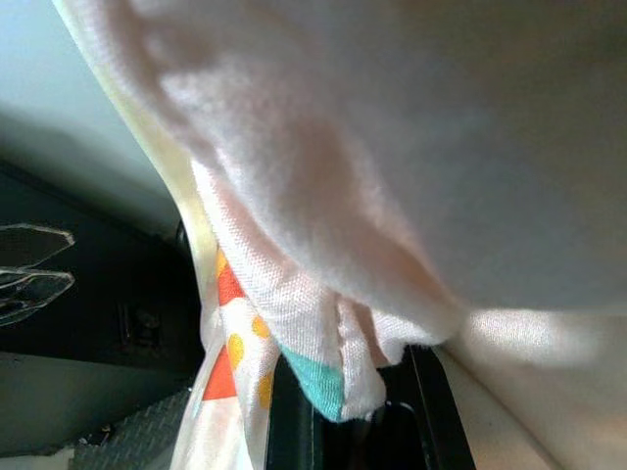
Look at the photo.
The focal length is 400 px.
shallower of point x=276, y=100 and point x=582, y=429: Point x=276, y=100.
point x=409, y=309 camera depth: 63 millimeters.
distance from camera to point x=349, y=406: 60 millimeters.
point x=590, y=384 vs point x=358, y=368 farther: Point x=590, y=384.
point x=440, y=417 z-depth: 65 millimeters.
